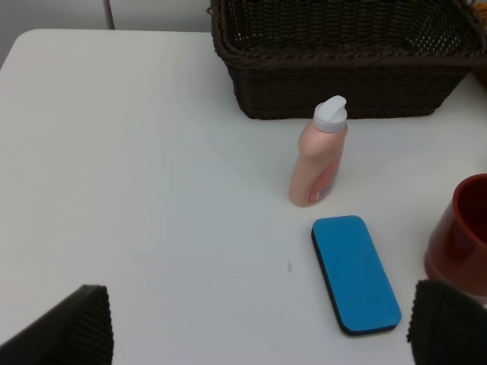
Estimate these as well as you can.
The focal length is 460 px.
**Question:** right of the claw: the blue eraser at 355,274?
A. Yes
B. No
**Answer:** A

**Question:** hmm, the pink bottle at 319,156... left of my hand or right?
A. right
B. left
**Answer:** A

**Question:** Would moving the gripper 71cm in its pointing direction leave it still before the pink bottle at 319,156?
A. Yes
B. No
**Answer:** B

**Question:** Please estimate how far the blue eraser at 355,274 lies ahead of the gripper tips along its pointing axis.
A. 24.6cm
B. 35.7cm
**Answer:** A

